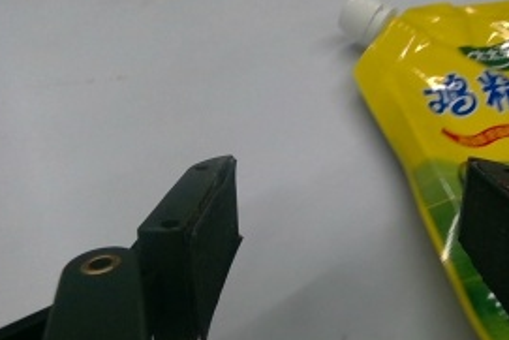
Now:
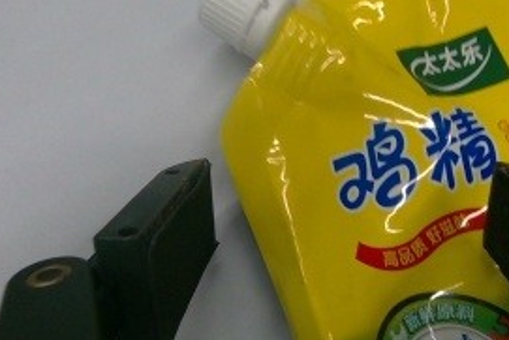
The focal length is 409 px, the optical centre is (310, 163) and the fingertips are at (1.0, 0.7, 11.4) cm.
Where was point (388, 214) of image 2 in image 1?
[460, 119]
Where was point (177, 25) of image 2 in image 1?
[317, 36]
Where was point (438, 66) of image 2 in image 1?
[486, 57]
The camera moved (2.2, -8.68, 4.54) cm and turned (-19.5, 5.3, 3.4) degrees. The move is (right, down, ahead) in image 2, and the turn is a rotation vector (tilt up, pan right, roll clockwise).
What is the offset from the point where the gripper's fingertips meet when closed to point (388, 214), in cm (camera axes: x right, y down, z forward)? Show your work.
Match in image 1: (460, 119)
Lens distortion: small
Corrected for the turn = (460, 119) rotated by (19.5, -5.3, -3.4) degrees = (424, -38)
Parallax in y = -38 - 214 = -252 px
Pixels from centre = -38 - 163 = -201 px
Depth = (focal length * move down - pixels from centre * move ahead) / parallax = (409 * (-8.68) - (-201) * 4.54) / (-252) = (-3550.12 - (-912.54)) / (-252) = -2637.58 / (-252) = 10.5 cm
Right of the camera = (x - centre x) * depth / focal length = (388 - 310) * 10.5 / 409 = 2.0 cm
Down from the camera = (y - centre y) * depth / focal length = (214 - 163) * 10.5 / 409 = 1.3 cm
From the fingertips = (right, down, depth) - fingertips = (2.0, 1.3, 10.5) - (1.0, 0.7, 11.4) = (1.0, 0.6, -0.9) cm
Is that point where the fingertips would close? yes
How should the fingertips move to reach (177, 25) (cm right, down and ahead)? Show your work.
Match in image 1: (317, 36)
Lens distortion: small
Corrected for the turn = (317, 36) rotated by (19.5, -5.3, -3.4) degrees = (263, -142)
Parallax in y = -142 - 25 = -167 px
Pixels from centre = -142 - 163 = -305 px
Depth = (focal length * move down - pixels from centre * move ahead) / parallax = (409 * (-8.68) - (-305) * 4.54) / (-167) = (-3550.12 - (-1384.7)) / (-167) = -2165.42 / (-167) = 13.0 cm
Right of the camera = (x - centre x) * depth / focal length = (177 - 310) * 13.0 / 409 = -4.2 cm
Down from the camera = (y - centre y) * depth / focal length = (25 - 163) * 13.0 / 409 = -4.4 cm
From the fingertips = (right, down, depth) - fingertips = (-4.2, -4.4, 13.0) - (1.0, 0.7, 11.4) = (-5.2, -5.1, 1.6) cm
Is that point where the fingertips would close? no
